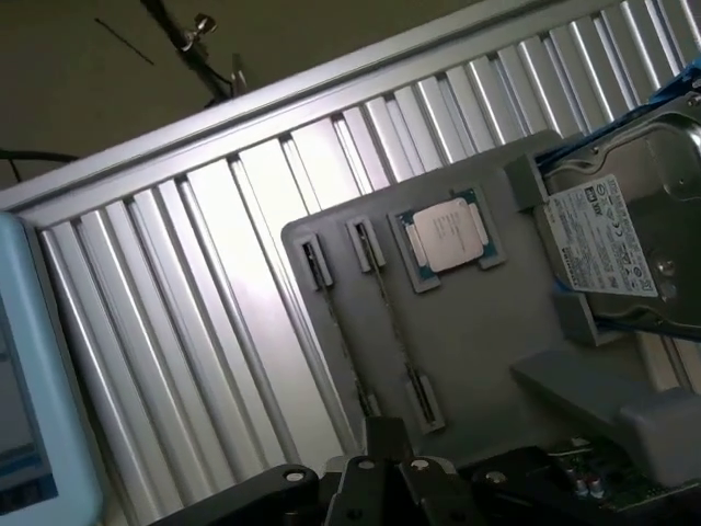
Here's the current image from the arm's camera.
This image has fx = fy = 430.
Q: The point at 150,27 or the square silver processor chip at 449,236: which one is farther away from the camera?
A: the point at 150,27
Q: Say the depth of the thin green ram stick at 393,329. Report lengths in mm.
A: 295 mm
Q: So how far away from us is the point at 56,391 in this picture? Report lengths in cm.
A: 26.5 cm
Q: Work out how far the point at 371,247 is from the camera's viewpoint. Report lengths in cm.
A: 27.3 cm
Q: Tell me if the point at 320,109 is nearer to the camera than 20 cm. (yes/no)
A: no
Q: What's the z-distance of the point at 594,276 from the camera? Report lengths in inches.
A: 9.6 in
